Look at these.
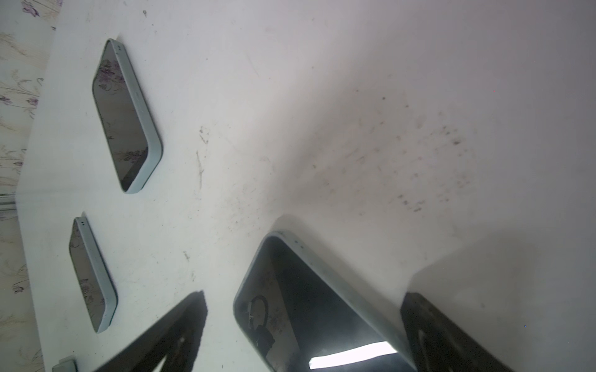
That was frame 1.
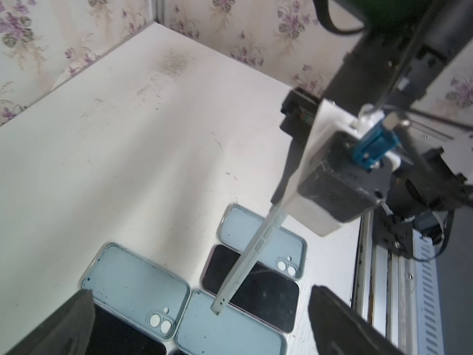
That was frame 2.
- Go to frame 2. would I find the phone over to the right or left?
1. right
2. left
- 2. left
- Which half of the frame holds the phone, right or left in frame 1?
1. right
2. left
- 2. left
